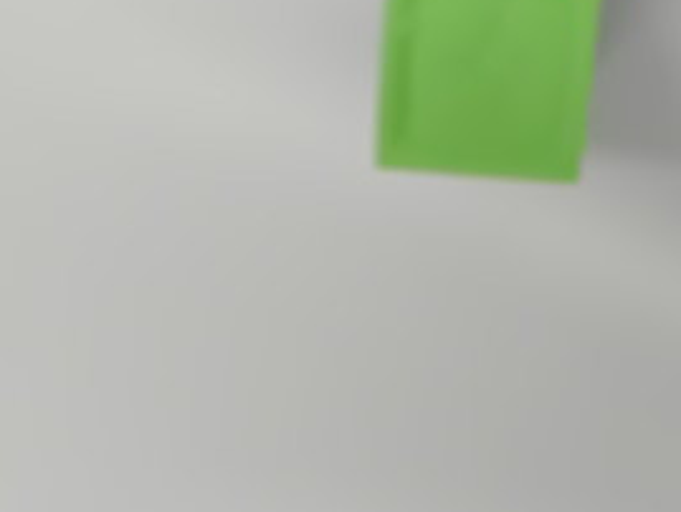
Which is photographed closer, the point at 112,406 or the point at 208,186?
the point at 208,186

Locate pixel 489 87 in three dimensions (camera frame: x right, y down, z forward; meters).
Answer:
(0.038, -0.043, 0.321)

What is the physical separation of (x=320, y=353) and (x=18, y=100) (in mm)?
133

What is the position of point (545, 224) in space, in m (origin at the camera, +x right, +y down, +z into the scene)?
(0.071, -0.011, 0.438)

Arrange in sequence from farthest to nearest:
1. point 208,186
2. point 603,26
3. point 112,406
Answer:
1. point 112,406
2. point 208,186
3. point 603,26

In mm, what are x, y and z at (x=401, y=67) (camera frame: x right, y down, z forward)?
(15, -48, 322)

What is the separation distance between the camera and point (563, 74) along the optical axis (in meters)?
0.319

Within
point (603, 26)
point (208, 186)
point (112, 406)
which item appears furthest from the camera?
point (112, 406)

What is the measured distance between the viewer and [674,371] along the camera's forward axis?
0.451 meters

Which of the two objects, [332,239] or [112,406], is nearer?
[332,239]

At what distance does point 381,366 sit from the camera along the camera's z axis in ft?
1.517

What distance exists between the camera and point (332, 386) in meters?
0.467

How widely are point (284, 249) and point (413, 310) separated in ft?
0.164

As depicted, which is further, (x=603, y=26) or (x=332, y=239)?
(x=332, y=239)

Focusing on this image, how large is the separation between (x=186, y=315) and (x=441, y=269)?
3.61 inches

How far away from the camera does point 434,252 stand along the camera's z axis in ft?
1.463

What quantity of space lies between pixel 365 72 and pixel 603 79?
0.080 meters

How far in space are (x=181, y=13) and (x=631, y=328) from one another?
0.188 metres

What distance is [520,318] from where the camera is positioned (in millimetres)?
450

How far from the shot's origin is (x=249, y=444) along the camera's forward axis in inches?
18.81

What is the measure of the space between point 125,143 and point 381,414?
0.431 ft

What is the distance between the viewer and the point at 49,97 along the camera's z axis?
1.449 feet

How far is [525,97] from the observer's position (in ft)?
1.054
